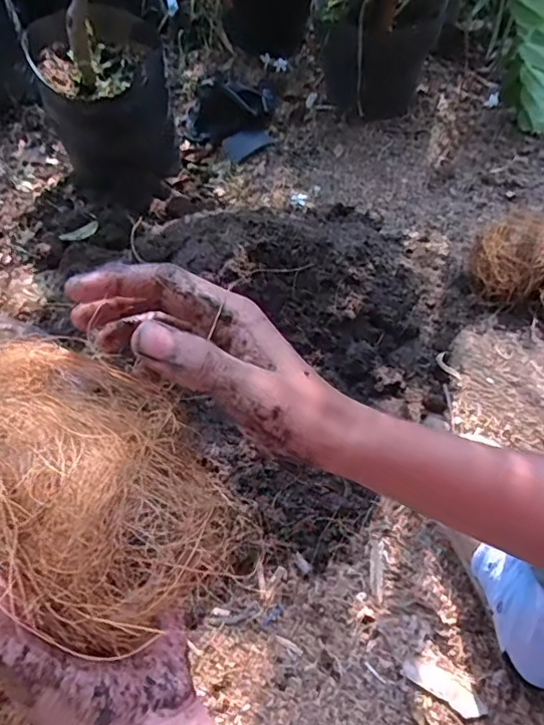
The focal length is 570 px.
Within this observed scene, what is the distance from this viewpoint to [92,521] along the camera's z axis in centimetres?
23.9

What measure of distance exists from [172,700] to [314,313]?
0.513 meters

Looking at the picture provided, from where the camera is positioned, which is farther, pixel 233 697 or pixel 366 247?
pixel 366 247

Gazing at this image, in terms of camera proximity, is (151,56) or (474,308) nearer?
(474,308)

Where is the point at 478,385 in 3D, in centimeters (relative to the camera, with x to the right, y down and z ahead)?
(24.9, 2.7, 67.5)

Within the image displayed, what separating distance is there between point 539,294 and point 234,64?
33.35 inches

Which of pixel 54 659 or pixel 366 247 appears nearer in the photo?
pixel 54 659

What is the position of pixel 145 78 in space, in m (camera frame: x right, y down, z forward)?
(-0.187, -0.419, 0.861)

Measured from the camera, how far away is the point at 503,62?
1.161m

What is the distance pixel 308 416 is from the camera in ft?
0.896

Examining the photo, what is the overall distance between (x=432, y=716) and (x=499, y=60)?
46.61 inches

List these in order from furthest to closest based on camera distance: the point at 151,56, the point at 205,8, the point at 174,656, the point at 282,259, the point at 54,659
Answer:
1. the point at 205,8
2. the point at 151,56
3. the point at 282,259
4. the point at 174,656
5. the point at 54,659

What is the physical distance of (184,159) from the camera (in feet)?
3.524

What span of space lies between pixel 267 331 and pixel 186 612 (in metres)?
0.412

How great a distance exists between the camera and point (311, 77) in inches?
45.43

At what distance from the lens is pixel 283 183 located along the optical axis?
3.202 ft

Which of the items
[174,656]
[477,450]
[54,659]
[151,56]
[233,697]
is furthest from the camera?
[151,56]

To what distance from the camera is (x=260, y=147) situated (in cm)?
104.5

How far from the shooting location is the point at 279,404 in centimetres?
25.7

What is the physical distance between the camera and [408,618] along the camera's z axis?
0.571 meters

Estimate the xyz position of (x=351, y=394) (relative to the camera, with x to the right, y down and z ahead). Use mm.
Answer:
(96, 38, 676)

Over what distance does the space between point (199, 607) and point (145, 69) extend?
76.1 centimetres

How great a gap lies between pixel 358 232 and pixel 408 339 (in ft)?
0.622
